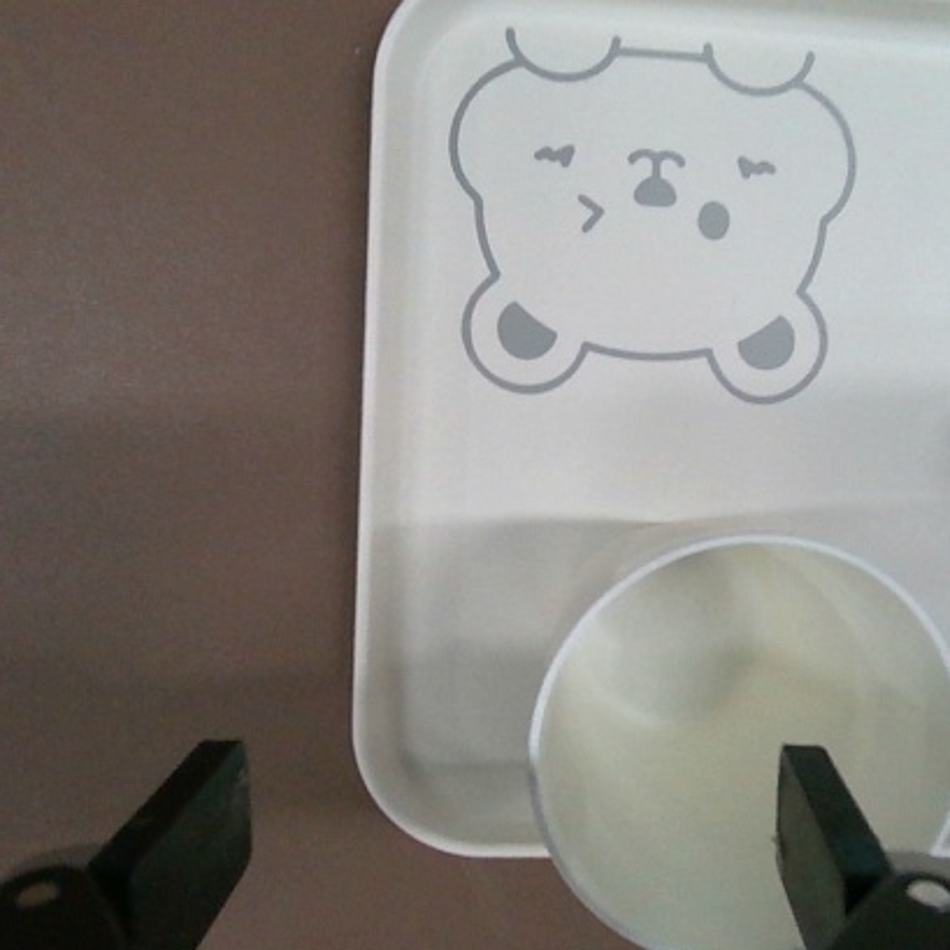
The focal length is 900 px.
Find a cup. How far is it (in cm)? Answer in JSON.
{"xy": [739, 646], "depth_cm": 23.5}
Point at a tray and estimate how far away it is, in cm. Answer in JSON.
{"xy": [879, 270], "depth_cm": 23.4}
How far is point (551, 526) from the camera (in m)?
0.23
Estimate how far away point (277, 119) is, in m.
0.22
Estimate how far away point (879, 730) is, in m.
0.18
